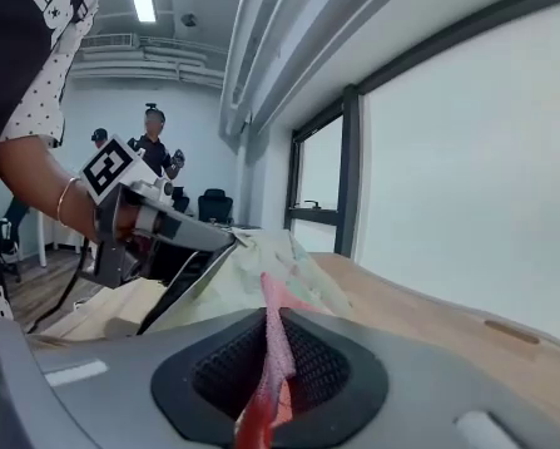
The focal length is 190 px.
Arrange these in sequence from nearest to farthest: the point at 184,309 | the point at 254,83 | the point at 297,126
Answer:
1. the point at 184,309
2. the point at 254,83
3. the point at 297,126

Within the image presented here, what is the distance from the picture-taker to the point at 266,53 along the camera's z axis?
0.994 metres

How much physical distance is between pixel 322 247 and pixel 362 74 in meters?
1.190

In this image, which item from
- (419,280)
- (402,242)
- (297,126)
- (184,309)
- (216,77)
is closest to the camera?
(184,309)

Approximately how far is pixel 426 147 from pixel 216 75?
262.5cm

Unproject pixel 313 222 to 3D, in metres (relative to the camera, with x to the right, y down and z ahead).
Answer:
(0.278, -0.015, 1.543)

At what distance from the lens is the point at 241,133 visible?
2404mm

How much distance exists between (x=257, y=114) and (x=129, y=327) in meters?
2.202

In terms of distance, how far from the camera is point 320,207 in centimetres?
149.7

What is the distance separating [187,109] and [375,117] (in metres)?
2.534

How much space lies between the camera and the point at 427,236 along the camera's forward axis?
705mm

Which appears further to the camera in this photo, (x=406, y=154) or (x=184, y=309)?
(x=406, y=154)

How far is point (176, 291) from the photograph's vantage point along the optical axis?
0.157 metres

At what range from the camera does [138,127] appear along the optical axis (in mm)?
2086

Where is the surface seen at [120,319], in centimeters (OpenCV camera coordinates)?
(-24.0, 14.7, 21.9)

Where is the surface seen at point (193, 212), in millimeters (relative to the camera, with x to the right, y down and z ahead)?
(-1216, -163, 2510)

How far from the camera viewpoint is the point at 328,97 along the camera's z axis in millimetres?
1190

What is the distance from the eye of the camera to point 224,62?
2047 millimetres

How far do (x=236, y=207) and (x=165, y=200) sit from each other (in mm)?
2340

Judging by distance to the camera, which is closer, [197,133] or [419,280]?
[419,280]

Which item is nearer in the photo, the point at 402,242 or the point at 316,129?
the point at 402,242

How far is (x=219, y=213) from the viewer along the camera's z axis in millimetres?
2490

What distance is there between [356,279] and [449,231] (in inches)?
18.89
